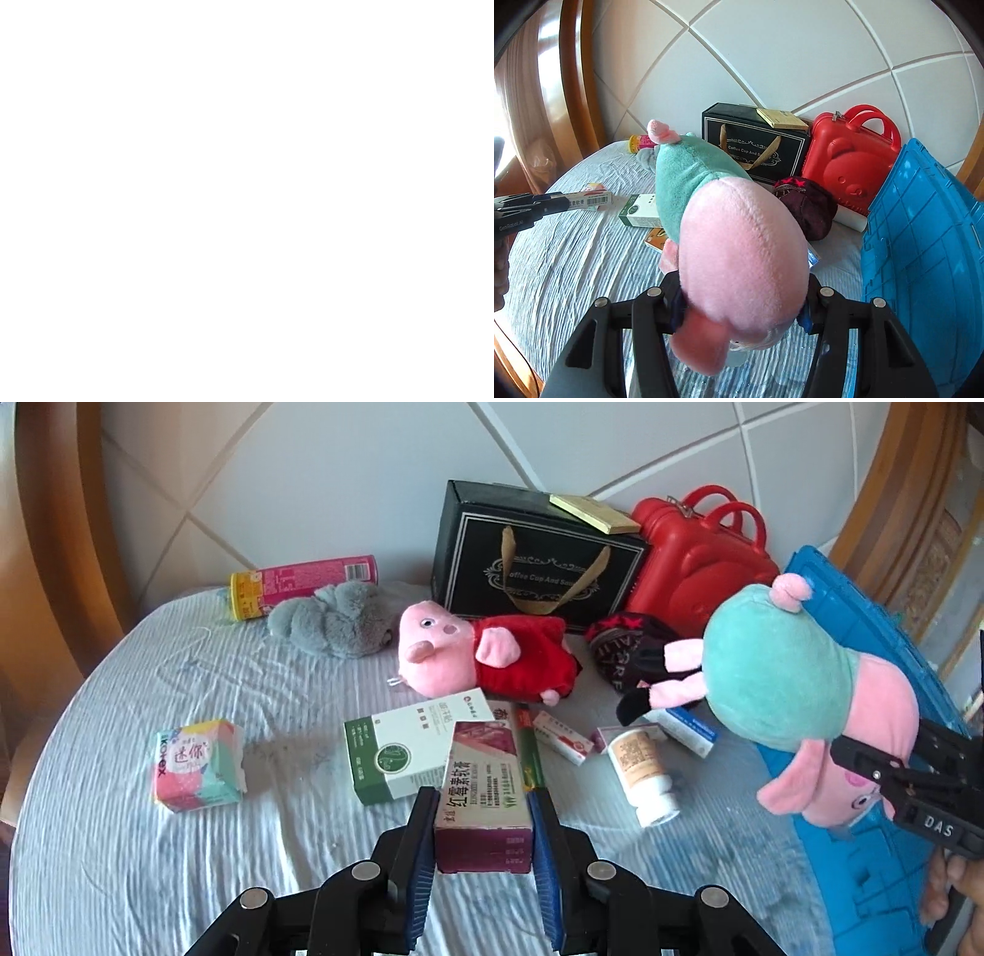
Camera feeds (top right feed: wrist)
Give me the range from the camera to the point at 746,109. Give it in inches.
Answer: 18.8 inches
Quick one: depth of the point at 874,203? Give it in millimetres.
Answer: 339 millimetres
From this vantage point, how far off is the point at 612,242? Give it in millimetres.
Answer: 365 millimetres
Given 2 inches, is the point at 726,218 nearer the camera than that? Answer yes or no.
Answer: no
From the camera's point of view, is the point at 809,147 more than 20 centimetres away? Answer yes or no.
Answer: yes
